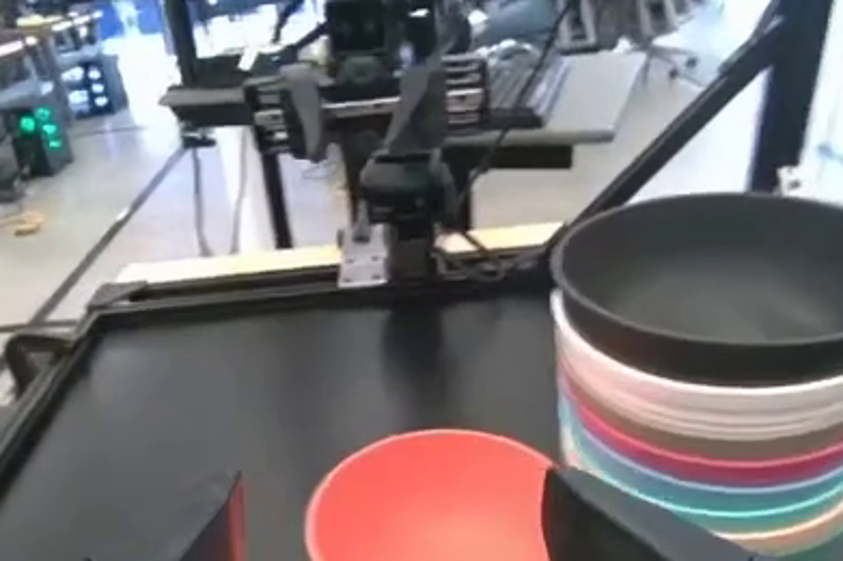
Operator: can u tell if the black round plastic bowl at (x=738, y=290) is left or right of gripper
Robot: right
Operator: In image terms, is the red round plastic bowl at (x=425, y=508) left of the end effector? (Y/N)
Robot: N
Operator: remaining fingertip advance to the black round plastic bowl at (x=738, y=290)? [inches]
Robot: 10.5 inches
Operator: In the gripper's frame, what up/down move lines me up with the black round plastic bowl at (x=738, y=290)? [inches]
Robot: 0.9 inches down
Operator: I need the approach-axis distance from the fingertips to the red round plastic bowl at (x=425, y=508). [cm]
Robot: 29.5 centimeters
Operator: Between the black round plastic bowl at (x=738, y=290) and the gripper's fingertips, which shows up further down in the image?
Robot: the gripper's fingertips
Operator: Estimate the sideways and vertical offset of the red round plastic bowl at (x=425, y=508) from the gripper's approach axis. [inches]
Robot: 1.9 inches right; 6.7 inches down
